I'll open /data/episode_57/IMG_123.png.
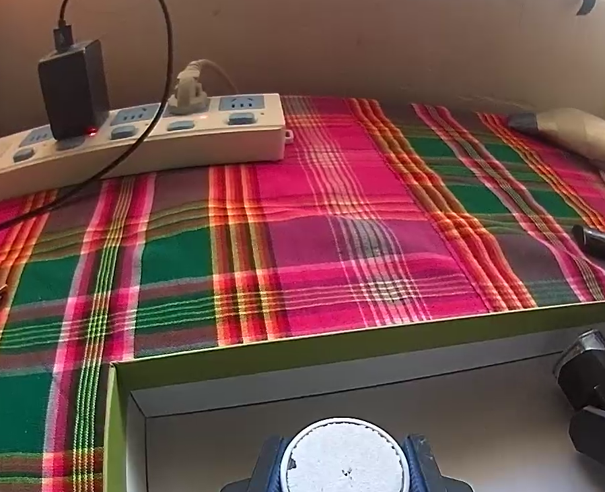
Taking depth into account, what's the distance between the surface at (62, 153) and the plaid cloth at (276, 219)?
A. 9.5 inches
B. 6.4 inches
B

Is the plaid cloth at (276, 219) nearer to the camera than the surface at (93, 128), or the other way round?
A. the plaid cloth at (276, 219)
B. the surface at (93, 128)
A

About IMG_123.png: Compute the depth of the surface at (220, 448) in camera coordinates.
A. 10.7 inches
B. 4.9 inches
B

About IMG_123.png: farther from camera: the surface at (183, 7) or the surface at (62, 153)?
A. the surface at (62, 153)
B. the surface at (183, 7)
B

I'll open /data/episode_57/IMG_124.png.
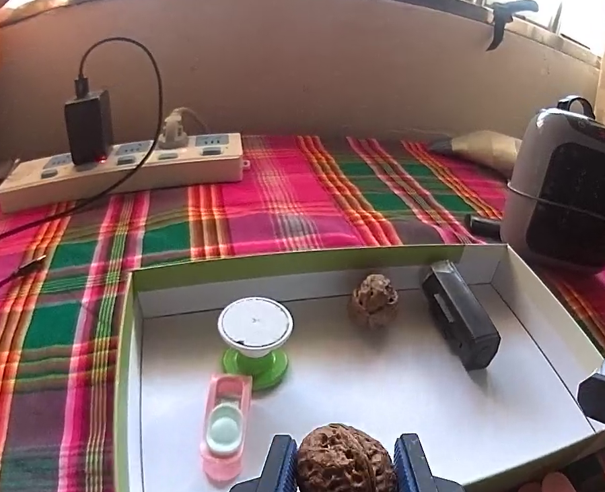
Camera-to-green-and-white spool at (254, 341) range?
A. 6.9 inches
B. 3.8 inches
A

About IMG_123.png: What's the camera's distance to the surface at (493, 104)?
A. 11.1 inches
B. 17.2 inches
B

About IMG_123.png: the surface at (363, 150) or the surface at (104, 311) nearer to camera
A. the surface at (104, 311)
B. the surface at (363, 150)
A

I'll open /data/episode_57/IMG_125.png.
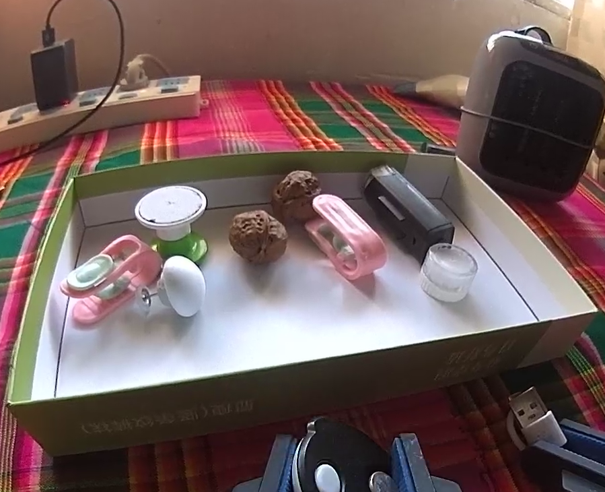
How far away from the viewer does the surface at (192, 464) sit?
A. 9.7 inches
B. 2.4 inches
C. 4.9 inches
C

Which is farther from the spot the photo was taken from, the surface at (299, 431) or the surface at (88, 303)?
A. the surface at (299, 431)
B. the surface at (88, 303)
B

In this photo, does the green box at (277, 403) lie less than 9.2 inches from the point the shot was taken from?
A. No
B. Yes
B

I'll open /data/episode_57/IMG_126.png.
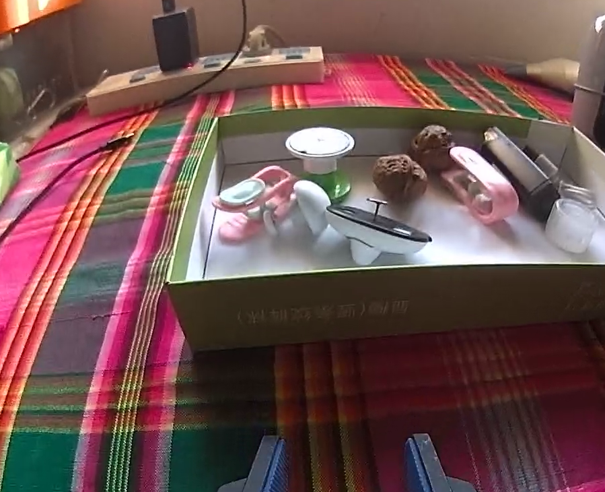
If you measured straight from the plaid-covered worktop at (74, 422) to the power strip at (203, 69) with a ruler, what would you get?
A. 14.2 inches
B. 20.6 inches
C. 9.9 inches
A

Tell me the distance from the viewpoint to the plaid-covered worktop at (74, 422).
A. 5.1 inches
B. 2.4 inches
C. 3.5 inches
A

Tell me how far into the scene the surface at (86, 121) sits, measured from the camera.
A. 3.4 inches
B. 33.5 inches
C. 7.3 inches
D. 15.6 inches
D

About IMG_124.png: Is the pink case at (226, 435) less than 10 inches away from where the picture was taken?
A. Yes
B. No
A

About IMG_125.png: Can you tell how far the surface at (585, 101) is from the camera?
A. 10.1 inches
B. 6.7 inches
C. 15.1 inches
A

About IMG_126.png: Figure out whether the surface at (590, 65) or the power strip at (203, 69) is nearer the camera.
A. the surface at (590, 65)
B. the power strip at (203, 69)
A

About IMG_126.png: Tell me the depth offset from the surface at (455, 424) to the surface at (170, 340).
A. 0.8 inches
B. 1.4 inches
B

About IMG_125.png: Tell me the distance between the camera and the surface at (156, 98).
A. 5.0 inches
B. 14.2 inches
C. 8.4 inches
B

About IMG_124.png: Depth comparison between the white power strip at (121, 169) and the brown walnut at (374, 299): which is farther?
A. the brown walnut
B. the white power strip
B

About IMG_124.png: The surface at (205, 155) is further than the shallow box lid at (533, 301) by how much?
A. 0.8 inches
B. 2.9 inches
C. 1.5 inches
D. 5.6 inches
D

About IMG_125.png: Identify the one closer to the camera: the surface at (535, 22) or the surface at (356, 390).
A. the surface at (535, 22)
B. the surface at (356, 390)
B

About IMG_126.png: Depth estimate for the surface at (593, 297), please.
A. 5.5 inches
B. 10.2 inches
A

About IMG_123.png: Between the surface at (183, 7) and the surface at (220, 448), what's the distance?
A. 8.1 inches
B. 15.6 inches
B

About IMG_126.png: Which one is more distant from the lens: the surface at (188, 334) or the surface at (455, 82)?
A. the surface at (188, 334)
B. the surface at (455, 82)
B

